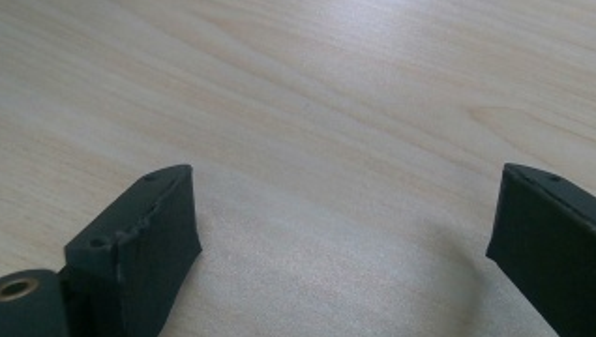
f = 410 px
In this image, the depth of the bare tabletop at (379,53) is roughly 14.4 cm.
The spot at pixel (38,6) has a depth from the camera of 14.2 cm.
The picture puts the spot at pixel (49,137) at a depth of 11.9 cm.
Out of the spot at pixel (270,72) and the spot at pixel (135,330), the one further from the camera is the spot at pixel (270,72).
